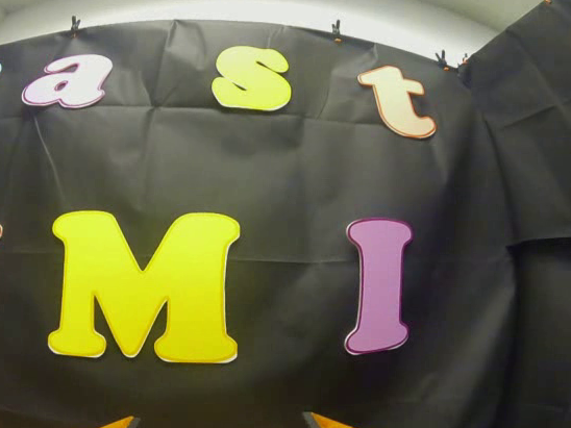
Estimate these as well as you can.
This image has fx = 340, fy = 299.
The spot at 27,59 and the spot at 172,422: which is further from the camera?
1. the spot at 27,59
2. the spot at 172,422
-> 1
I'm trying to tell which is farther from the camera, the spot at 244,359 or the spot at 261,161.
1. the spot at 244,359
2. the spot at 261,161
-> 2
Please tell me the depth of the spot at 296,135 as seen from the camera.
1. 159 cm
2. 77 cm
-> 2
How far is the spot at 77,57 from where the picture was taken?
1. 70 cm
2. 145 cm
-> 1
